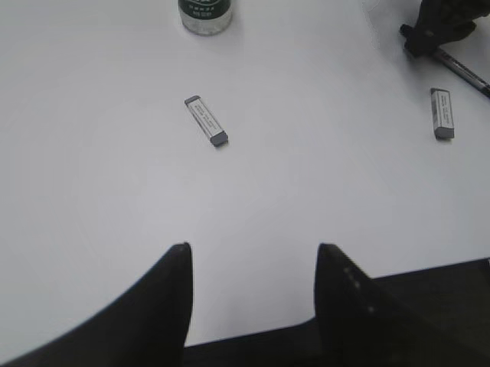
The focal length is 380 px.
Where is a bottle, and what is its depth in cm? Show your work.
Position in the image: (204, 17)
Edges: (181, 17), (231, 17)
Apparent size = 231 - 181 = 50 px
Actual size ≈ 5.5 cm
Depth = focal length × actual size / apparent size = 380 × 5.5 / 50 = 41.8 cm
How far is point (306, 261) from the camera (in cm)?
32.1
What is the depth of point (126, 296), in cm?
8.6
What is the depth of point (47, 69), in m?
0.40
